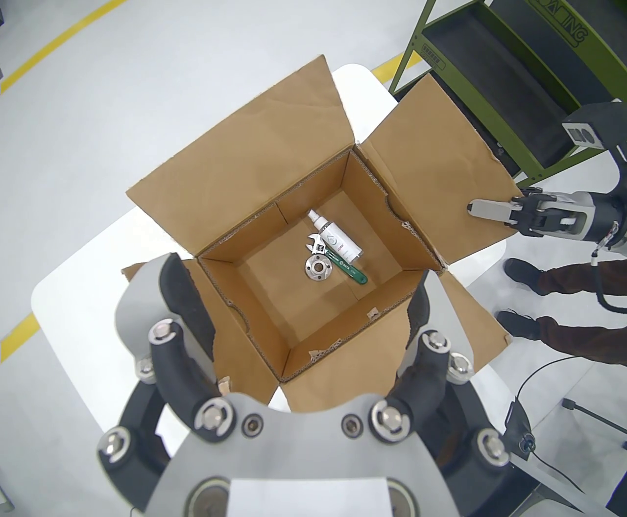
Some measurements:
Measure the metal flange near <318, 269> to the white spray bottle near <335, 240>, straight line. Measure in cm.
7.5 cm
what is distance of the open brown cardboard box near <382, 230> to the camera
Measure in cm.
48.1 cm
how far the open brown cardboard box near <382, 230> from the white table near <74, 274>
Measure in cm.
70.1 cm
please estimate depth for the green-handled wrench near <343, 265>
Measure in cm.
50.4 cm
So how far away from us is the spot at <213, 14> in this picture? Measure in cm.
130.7 cm
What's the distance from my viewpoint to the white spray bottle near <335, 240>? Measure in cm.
48.8 cm
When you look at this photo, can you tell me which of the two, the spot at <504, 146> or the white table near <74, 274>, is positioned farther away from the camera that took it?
the spot at <504, 146>
